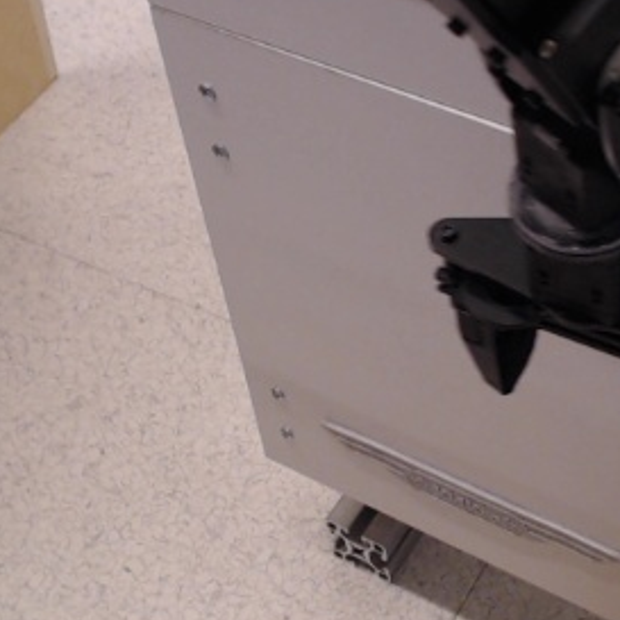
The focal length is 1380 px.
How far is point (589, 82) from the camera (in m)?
0.301
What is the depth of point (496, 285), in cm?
42.7
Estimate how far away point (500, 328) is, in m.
0.433
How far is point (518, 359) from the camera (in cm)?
46.4
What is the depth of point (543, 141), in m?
0.341
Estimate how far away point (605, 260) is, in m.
0.362
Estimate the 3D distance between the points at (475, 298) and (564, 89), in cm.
13.7
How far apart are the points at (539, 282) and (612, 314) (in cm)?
2.3
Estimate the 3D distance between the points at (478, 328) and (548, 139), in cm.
10.5
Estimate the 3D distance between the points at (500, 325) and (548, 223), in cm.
7.1
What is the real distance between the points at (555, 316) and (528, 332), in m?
0.062
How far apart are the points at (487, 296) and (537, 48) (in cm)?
15.3
